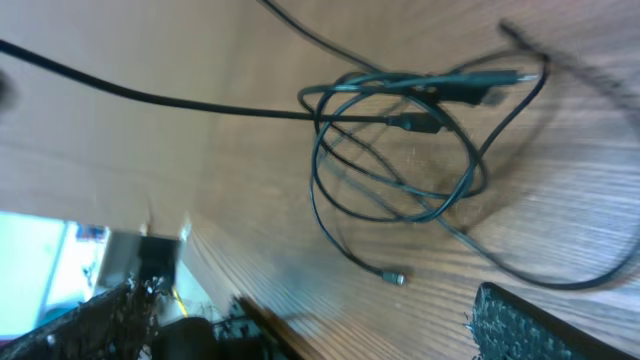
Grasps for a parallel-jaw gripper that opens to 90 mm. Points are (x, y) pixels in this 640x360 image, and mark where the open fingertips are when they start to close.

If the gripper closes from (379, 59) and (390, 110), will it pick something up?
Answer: Yes

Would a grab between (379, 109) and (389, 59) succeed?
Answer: Yes

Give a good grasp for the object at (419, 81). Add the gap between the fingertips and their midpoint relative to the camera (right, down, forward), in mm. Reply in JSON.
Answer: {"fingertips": [[374, 102], [381, 67]], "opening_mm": 48, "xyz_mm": [79, -122, 422]}

